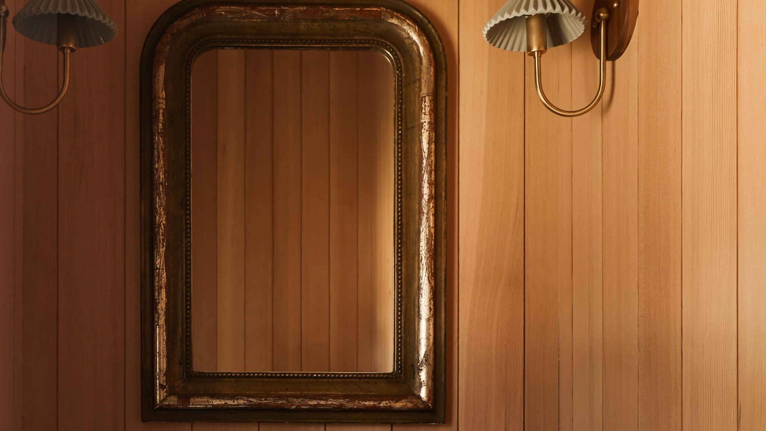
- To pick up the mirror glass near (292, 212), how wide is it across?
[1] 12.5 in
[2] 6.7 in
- 1
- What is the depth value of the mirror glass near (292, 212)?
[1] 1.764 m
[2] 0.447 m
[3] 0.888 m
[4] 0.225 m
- 1
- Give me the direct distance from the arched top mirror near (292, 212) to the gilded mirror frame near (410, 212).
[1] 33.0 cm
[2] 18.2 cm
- 2
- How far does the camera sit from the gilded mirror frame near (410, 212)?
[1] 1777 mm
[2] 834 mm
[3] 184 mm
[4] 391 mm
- 1
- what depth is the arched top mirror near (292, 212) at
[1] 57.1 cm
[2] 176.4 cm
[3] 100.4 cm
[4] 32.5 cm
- 2
